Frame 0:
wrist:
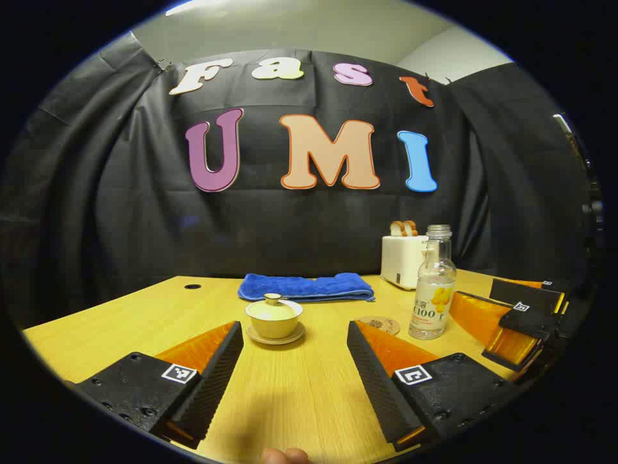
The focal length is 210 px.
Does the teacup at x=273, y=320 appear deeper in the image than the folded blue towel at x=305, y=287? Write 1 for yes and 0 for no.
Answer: 0
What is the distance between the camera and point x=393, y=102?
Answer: Point x=393, y=102 sits 67.1 cm from the camera.
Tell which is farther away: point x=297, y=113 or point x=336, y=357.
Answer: Of the pair point x=297, y=113 and point x=336, y=357, the one farther out is point x=297, y=113.
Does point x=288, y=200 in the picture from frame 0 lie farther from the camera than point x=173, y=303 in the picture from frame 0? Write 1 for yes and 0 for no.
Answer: 1
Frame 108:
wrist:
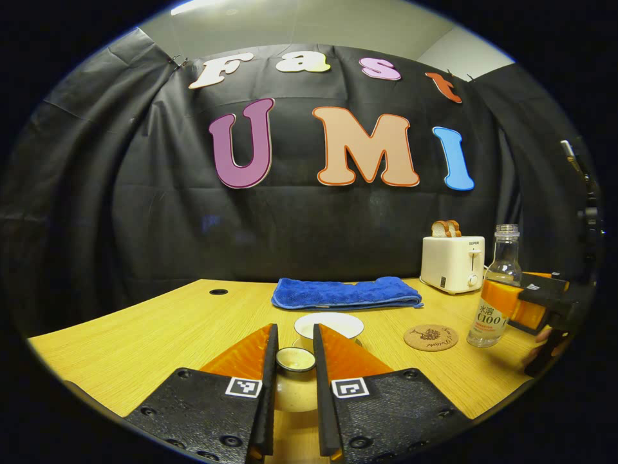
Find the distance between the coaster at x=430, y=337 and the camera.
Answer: The camera is separated from the coaster at x=430, y=337 by 23.9 cm.
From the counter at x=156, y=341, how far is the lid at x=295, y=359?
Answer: The counter at x=156, y=341 and the lid at x=295, y=359 sit about 25.2 cm from each other.
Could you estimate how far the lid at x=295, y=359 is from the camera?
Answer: The range from the camera to the lid at x=295, y=359 is 10.8 cm.
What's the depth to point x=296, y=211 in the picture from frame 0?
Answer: Point x=296, y=211 in the picture from frame 0 lies at roughly 66.4 cm from the camera.
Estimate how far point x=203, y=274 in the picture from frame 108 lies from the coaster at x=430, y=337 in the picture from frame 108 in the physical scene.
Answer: The Euclidean distance from the coaster at x=430, y=337 in the picture from frame 108 to point x=203, y=274 in the picture from frame 108 measures 69.6 cm.
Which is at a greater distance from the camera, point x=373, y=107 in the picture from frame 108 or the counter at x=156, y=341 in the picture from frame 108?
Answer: In terms of distance to the camera, between point x=373, y=107 in the picture from frame 108 and the counter at x=156, y=341 in the picture from frame 108 the larger belongs to point x=373, y=107 in the picture from frame 108.
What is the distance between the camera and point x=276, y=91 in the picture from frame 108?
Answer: Point x=276, y=91 in the picture from frame 108 sits 57.4 cm from the camera.
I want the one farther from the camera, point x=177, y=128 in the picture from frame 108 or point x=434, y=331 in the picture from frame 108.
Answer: Given point x=177, y=128 in the picture from frame 108 and point x=434, y=331 in the picture from frame 108, the farther one from the lens is point x=177, y=128 in the picture from frame 108.
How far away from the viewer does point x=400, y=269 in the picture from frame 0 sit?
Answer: Point x=400, y=269 in the picture from frame 0 appears at a camera distance of 52.9 cm.
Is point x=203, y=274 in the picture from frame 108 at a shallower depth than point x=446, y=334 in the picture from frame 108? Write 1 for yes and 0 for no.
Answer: 0
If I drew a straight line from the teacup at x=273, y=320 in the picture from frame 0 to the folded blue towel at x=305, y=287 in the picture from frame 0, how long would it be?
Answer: The vector from the teacup at x=273, y=320 in the picture from frame 0 to the folded blue towel at x=305, y=287 in the picture from frame 0 has a length of 22.5 cm.
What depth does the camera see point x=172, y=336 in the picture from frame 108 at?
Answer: The camera sees point x=172, y=336 in the picture from frame 108 at a depth of 23.2 cm.
